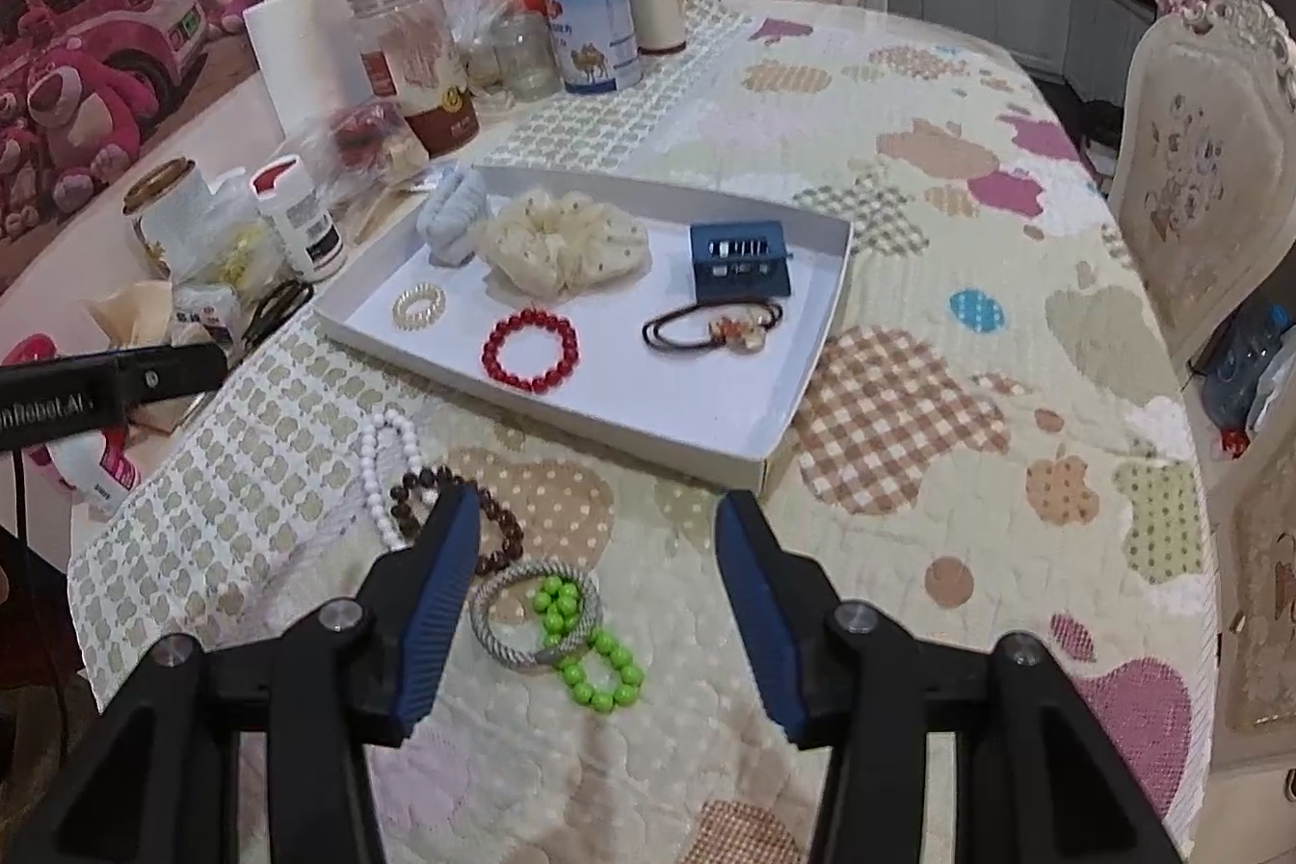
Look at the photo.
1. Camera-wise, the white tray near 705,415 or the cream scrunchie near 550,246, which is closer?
the white tray
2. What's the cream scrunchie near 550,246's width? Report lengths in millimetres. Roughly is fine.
~106 millimeters
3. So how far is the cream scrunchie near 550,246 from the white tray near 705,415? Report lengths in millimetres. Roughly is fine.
~158 millimeters
